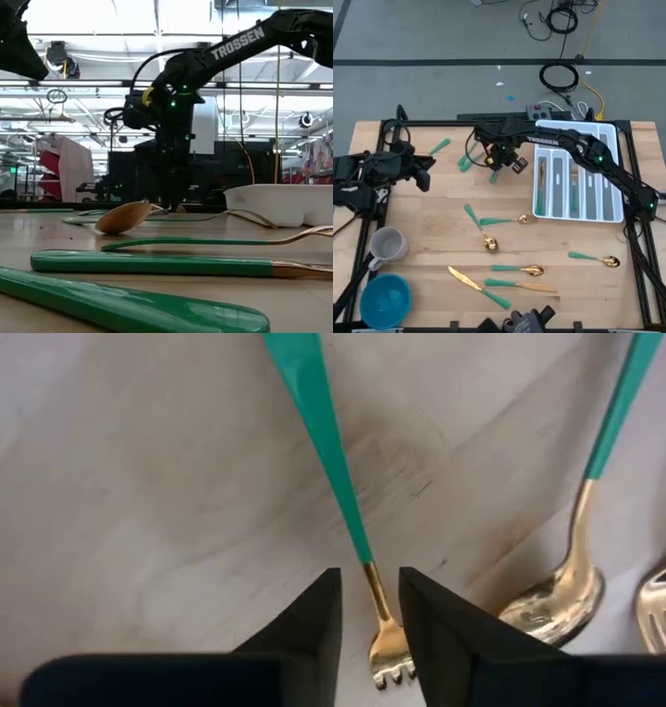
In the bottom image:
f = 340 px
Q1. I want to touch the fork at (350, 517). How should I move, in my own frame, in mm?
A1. 5mm left, then 20mm up, then 5mm forward.

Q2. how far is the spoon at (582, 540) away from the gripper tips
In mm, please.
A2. 85mm.

